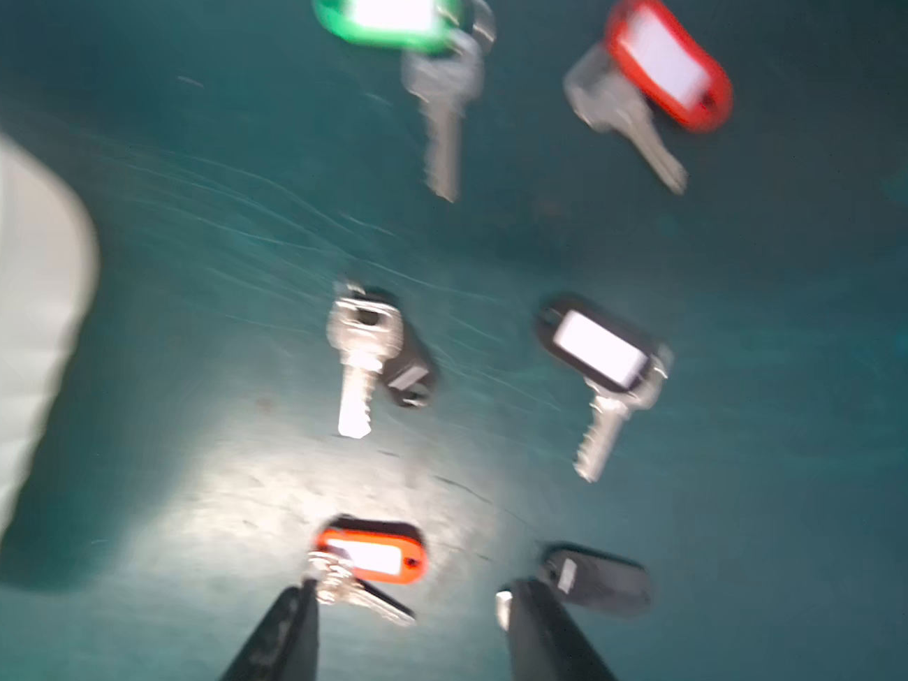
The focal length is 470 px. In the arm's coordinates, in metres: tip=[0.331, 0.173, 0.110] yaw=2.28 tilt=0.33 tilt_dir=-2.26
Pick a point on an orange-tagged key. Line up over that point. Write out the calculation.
Orange-tagged key: pixel (387, 559)
Where the gripper would land: (418, 458)
Error right in the picture ≈ -0.012 m
Error up in the picture ≈ -0.041 m
Picture right, in the arm's axes = (cos(yaw), sin(yaw)) = (cos(2.28), sin(2.28)) = (-0.651, 0.759)
Picture up, in the arm's axes = (-sin(yaw), cos(yaw)) = (-0.759, -0.651)
Move = error right × picture right + error up × picture up = -0.012 × (-0.651, 0.759) + (-0.041) × (-0.759, -0.651) = (0.039, 0.018) m
Goal = tip + move = (0.331, 0.173) + (0.039, 0.018) = (0.370, 0.191) m
Distance to move = √(0.039² + 0.018²) = 0.043 m
Already lined up (within 0.02 m)? 0.043 ≥ 0.02, so no
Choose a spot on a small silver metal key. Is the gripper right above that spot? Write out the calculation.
Small silver metal key: pixel (443, 82)
Where the gripper would land: (418, 458)
Error right in the picture ≈ 0.009 m
Error up in the picture ≈ 0.135 m
Picture right, in the arm's axes = (cos(yaw), sin(yaw)) = (cos(2.28), sin(2.28)) = (-0.651, 0.759)
Picture up, in the arm's axes = (-sin(yaw), cos(yaw)) = (-0.759, -0.651)
Move = error right × picture right + error up × picture up = 0.009 × (-0.651, 0.759) + 0.135 × (-0.759, -0.651) = (-0.108, -0.081) m
Goal = tip + move = (0.331, 0.173) + (-0.108, -0.081) = (0.223, 0.092) m
Distance to move = √((-0.108)² + (-0.081)²) = 0.135 m
Lined up (within 0.02 m)? 0.135 ≥ 0.02, so no
